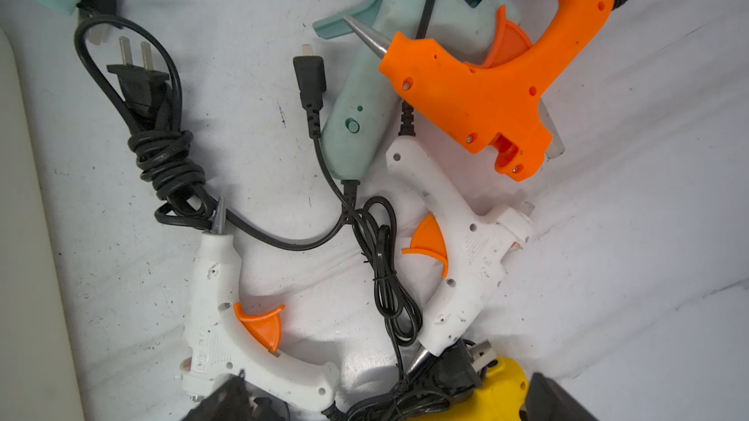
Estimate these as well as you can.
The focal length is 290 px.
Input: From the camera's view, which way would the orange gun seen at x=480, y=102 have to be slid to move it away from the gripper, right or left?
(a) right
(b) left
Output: (a) right
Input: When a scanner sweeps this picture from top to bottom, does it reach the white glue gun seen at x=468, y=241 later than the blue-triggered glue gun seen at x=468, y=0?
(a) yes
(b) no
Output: (a) yes
